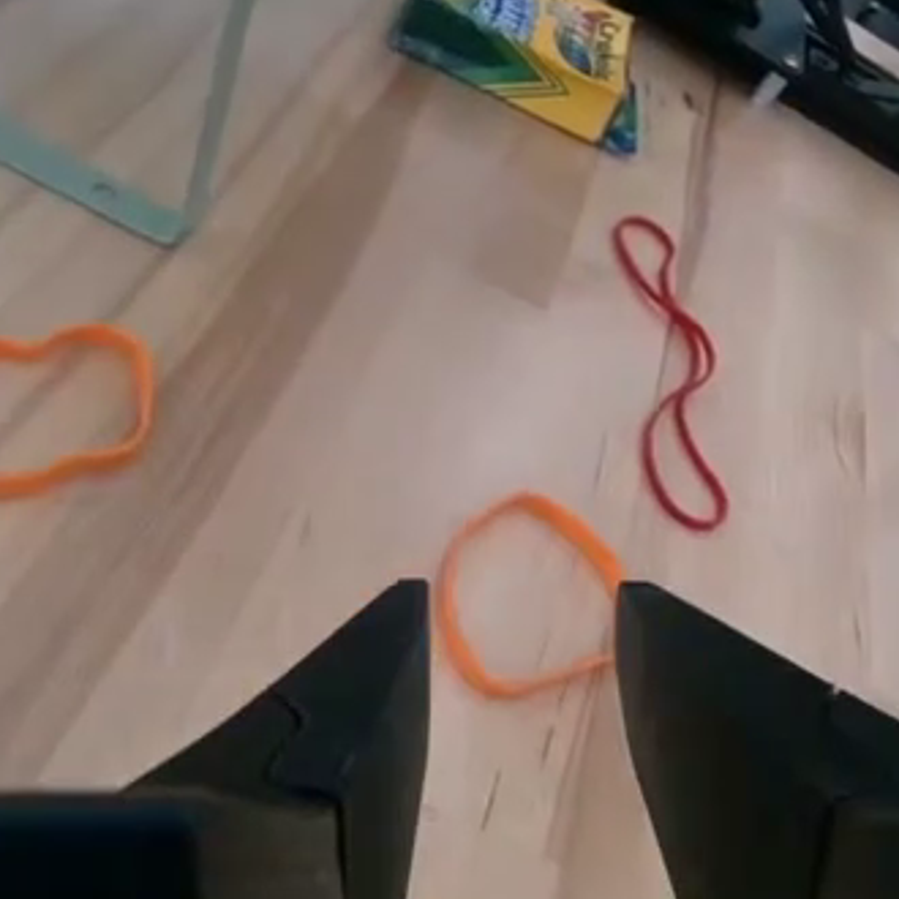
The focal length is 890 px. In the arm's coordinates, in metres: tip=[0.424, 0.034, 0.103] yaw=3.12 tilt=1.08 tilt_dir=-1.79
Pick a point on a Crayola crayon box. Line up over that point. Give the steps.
Crayola crayon box: pixel (510, 31)
Where the gripper would land: (324, 865)
Error right in the picture ≈ 0.036 m
Error up in the picture ≈ 0.321 m
Picture right, in the arm's axes = (cos(yaw), sin(yaw)) = (cos(3.12), sin(3.12)) = (-1.000, 0.022)
Picture up, in the arm's axes = (-sin(yaw), cos(yaw)) = (-0.022, -1.000)
Move = error right × picture right + error up × picture up = 0.036 × (-1.000, 0.022) + 0.321 × (-0.022, -1.000) = (-0.043, -0.320) m
Goal = tip + move = (0.424, 0.034) + (-0.043, -0.320) = (0.381, -0.286) m
Length of the move = √((-0.043)² + (-0.320)²) = 0.323 m
Lined up already (within 0.02 m)? 0.323 ≥ 0.02, so no
